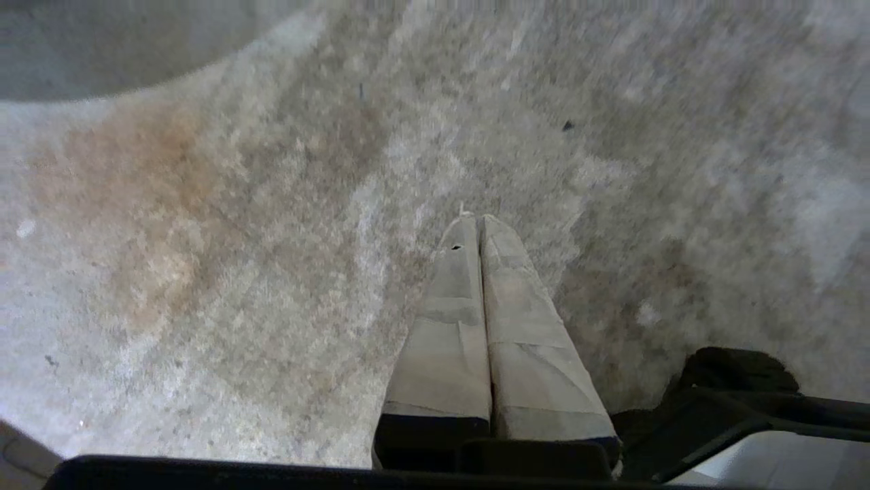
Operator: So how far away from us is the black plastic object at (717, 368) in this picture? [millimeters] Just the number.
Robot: 485
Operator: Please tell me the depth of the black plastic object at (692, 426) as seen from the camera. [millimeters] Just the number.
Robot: 336
